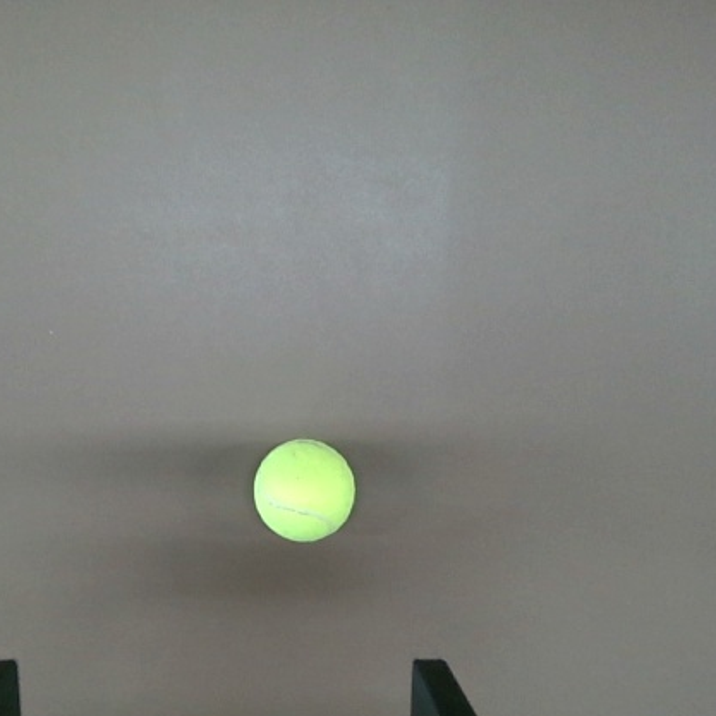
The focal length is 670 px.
Input: distance camera the ball
Output: 16.3 inches.
Input: I need the width of the ball.
Output: 2.6 inches.
